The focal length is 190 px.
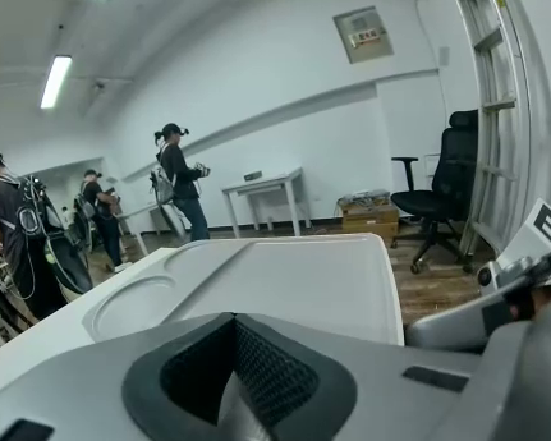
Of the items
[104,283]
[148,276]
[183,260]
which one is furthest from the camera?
[104,283]

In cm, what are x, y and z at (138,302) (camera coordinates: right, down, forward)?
(-12.2, 7.7, 14.0)

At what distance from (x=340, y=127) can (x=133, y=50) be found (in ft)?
10.203

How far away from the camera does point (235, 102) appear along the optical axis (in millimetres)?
2130

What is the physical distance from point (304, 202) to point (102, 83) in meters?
3.594

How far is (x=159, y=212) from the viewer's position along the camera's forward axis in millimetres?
3425

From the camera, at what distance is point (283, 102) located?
1.993m

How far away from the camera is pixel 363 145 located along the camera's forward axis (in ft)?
6.634

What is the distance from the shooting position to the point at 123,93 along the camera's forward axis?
250.6 centimetres

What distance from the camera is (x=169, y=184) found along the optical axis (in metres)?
1.545

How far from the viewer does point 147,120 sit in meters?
2.598

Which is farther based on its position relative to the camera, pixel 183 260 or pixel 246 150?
pixel 246 150

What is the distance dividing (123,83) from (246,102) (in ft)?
8.488

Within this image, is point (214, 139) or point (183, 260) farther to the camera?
point (214, 139)

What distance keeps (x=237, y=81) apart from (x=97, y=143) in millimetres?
3530

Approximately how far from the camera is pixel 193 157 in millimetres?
2709

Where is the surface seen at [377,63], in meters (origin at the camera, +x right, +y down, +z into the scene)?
(1.085, -1.517, 1.549)
